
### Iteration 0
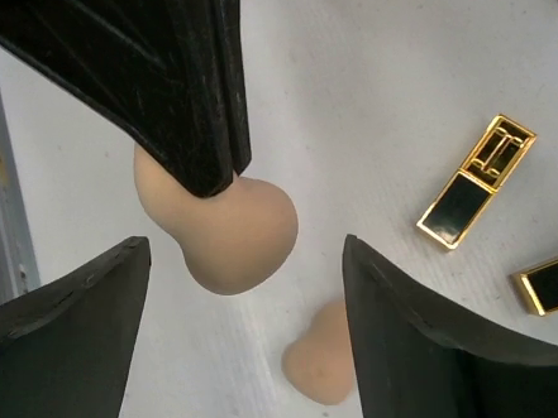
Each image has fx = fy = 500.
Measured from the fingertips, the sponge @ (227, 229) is 15 mm away.

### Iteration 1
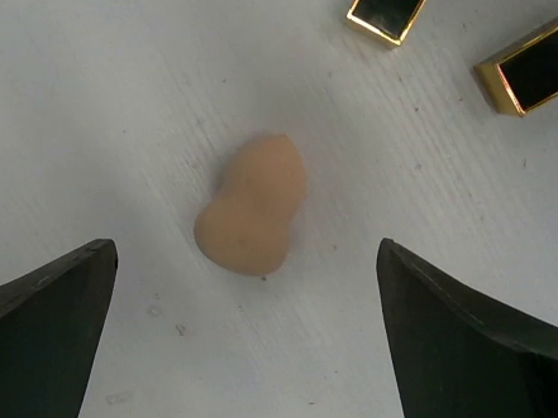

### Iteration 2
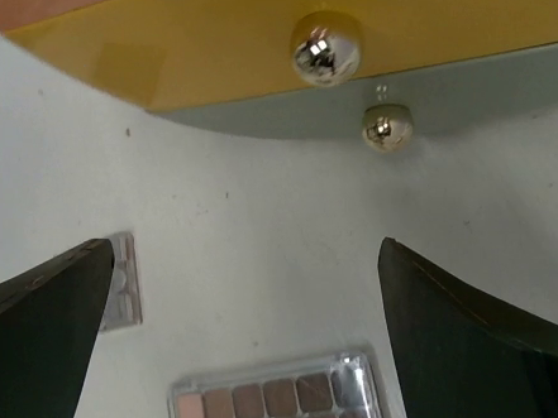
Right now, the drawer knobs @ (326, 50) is 64 mm from the gripper tips.

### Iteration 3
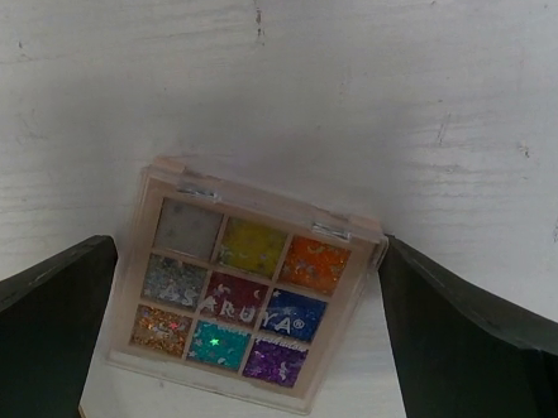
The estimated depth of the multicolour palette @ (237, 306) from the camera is 155 mm.
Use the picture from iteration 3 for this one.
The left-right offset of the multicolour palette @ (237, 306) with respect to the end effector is 3 mm left.

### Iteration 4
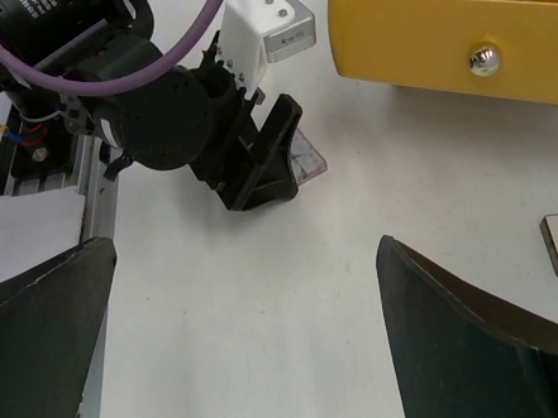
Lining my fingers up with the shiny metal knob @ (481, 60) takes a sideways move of 148 mm right.
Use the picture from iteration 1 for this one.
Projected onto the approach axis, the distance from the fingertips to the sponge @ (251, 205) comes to 33 mm.
